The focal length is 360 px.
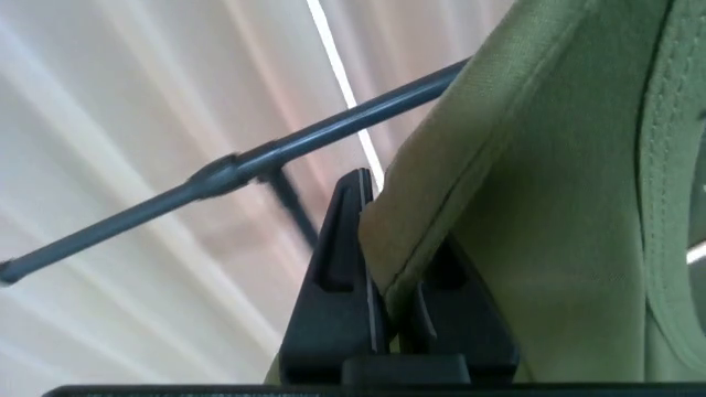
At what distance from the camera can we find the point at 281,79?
1.660ft

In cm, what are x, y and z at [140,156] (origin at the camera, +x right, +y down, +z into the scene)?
(-30.4, -5.8, 52.6)

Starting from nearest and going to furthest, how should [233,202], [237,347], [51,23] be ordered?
[51,23]
[233,202]
[237,347]

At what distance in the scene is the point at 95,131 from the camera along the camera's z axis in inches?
19.58

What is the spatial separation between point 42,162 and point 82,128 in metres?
0.091

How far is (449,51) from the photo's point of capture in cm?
51.5

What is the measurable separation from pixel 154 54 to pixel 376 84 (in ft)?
0.959

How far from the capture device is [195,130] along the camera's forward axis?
20.49 inches

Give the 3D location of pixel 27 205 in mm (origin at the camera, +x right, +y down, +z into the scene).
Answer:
(-495, 16, 552)

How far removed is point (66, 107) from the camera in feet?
1.560

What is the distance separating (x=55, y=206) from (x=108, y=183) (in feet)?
0.324

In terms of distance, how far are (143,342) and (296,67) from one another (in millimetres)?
664

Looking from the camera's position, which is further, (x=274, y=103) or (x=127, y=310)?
(x=127, y=310)

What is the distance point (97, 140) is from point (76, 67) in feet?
0.327

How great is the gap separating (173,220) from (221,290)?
183 mm

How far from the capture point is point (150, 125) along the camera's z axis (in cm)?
50.6

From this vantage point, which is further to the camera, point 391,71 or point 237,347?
point 237,347

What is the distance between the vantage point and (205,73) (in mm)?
475

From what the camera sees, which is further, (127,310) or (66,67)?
(127,310)

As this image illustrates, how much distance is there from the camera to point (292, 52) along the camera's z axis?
1.574 ft

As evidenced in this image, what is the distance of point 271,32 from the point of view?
46.4 centimetres

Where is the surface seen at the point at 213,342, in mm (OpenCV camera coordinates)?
(-300, 329, 798)

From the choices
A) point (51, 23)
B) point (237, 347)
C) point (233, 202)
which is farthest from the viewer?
point (237, 347)
